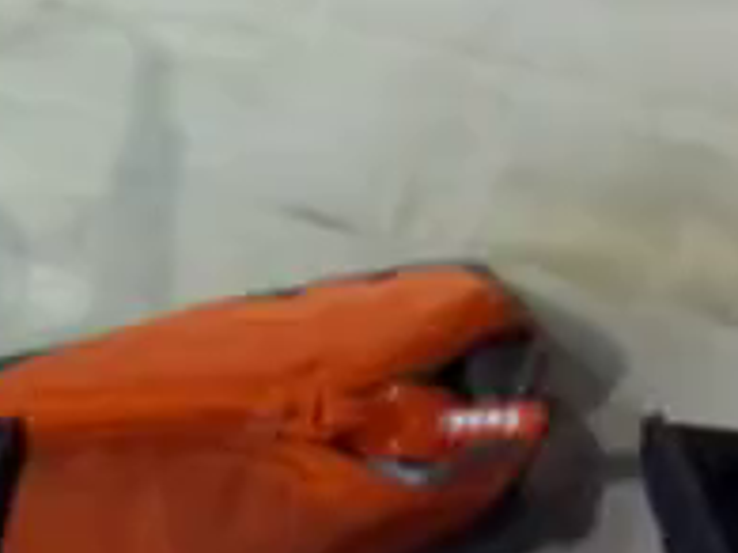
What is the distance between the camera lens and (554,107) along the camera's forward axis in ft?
1.374

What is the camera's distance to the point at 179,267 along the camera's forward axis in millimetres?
475

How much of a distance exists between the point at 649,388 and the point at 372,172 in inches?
4.72

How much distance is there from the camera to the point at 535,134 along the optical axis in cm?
41.9

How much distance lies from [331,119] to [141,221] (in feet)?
0.266

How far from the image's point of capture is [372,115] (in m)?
0.452

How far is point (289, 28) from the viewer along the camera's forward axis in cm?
48.3

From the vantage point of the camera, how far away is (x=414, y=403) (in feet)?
1.082

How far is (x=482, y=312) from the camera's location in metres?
0.342

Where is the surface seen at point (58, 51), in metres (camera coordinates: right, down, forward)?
(-0.122, -0.088, 0.542)

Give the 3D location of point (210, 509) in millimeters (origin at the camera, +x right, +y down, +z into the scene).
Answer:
(-41, 60, 351)

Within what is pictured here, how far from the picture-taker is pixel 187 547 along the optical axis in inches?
14.28

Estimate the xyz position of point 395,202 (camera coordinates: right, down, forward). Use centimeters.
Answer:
(0.8, -2.3, 43.7)

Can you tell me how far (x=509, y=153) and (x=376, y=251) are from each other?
0.168ft

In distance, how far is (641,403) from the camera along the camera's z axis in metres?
0.376

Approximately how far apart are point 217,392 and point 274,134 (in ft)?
0.492
